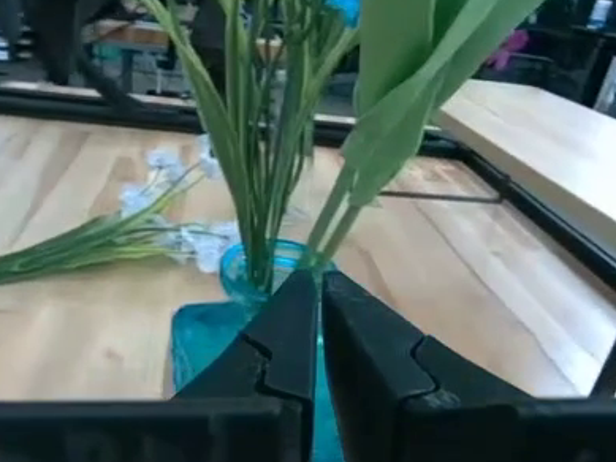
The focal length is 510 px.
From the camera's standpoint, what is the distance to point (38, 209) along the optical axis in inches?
18.05

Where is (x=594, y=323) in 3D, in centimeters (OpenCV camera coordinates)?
(23.9, 7.7, 44.3)

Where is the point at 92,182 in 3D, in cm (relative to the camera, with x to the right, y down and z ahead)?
(-22.5, -5.1, 52.4)

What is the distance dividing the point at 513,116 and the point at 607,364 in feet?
0.812

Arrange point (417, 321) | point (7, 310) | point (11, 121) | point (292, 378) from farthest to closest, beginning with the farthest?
point (11, 121), point (417, 321), point (7, 310), point (292, 378)

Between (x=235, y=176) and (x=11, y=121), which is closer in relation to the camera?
(x=235, y=176)

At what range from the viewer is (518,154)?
323mm

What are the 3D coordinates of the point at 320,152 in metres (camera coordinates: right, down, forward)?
(0.017, -0.112, 0.732)

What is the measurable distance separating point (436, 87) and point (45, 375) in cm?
27.3

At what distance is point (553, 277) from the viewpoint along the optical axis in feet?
1.652

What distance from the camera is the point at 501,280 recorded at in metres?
0.483

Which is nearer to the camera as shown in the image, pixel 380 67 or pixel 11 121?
pixel 380 67

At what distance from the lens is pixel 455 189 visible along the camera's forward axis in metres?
0.682

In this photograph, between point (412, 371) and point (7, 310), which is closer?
point (412, 371)

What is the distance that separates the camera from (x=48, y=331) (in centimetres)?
32.4

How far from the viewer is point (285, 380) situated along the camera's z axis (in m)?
0.063

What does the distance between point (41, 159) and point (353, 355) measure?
58.1cm

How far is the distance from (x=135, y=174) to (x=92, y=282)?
21.2cm

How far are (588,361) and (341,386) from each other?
0.375m

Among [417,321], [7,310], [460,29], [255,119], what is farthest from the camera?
[417,321]

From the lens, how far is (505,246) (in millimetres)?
552

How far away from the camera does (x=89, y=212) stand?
46.9cm

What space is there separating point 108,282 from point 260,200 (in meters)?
0.240
